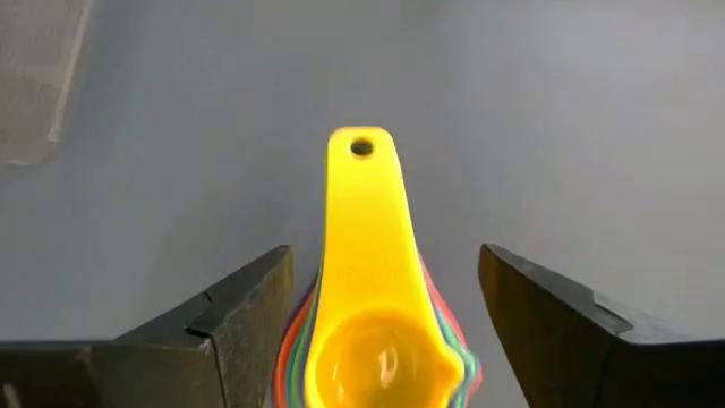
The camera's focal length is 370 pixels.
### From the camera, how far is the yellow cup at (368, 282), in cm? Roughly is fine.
9 centimeters

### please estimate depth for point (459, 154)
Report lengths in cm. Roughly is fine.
21 centimeters

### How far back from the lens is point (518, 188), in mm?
209 millimeters

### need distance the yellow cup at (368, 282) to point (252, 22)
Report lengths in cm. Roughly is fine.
18 centimeters

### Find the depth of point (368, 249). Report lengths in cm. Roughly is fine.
9 centimeters

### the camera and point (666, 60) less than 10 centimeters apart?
No

